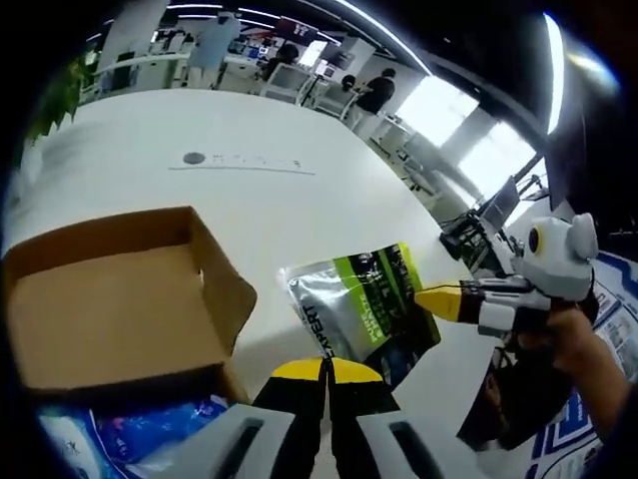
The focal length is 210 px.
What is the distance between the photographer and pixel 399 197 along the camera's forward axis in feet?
1.973

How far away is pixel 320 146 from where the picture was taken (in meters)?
0.568

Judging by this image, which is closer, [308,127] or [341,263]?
[341,263]

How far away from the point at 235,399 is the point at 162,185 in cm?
29.1

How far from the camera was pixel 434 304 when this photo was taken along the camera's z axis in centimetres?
16.0

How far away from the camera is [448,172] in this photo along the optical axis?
10.998 feet

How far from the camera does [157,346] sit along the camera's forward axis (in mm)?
75

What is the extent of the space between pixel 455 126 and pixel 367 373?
15.507ft

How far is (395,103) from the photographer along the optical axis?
152.50 inches

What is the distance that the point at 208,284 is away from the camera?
0.406 ft

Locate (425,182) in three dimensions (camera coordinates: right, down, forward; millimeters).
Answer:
(1339, -753, 2390)

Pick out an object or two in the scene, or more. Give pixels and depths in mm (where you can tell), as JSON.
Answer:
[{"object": "white table", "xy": [247, 119], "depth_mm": 499}, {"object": "round cable cover", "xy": [193, 156]}, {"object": "potted plant", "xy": [58, 99]}, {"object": "brown shoe box", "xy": [109, 310]}]

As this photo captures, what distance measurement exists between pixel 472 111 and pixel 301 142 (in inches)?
175.80

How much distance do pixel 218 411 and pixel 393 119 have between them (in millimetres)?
4948

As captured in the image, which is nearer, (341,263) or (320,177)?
(341,263)

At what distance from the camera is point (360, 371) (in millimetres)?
83

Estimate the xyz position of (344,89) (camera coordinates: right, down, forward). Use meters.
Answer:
(0.316, -2.117, 2.400)

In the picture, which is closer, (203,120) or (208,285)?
(208,285)
